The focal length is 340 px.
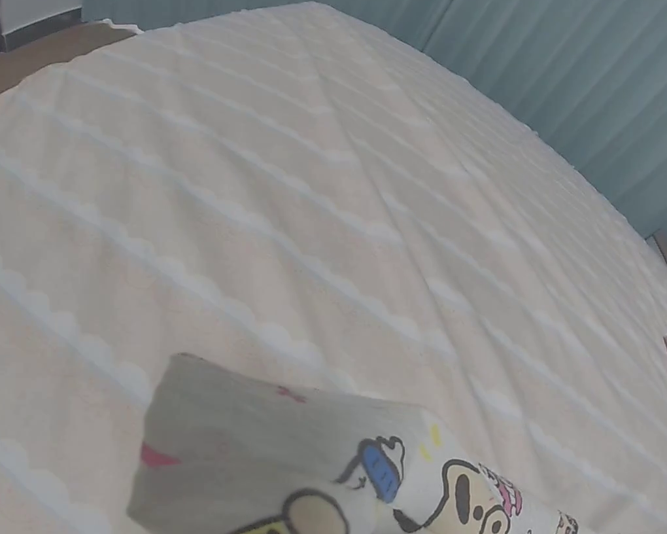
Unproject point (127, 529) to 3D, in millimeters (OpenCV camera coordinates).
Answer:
(-107, 123, 118)

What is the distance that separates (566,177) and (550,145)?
0.519 meters

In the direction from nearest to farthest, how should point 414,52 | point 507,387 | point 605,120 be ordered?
point 507,387
point 414,52
point 605,120

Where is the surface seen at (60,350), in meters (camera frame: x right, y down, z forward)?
(-0.162, 0.040, 0.163)

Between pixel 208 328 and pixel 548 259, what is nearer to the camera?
pixel 208 328

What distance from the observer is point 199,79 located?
1.348 ft

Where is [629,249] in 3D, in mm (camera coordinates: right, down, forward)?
(816, -100, 772)

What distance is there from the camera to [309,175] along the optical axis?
34.4cm

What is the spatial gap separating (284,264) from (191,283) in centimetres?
7.1

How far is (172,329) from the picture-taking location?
0.649ft

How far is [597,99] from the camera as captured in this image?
1039 millimetres

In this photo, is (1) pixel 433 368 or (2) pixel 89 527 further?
(1) pixel 433 368

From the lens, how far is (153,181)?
272mm

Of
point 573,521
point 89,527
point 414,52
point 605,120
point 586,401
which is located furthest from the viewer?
point 605,120

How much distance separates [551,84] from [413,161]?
1.086m

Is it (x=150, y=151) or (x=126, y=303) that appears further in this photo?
(x=150, y=151)

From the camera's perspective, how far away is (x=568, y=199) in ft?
2.340

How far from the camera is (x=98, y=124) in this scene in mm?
299

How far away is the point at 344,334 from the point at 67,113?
0.365 metres

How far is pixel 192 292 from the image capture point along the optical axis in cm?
21.9

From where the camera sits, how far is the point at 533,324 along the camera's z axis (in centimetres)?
34.8

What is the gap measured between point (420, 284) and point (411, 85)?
57.5cm

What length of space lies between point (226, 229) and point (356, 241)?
0.112m
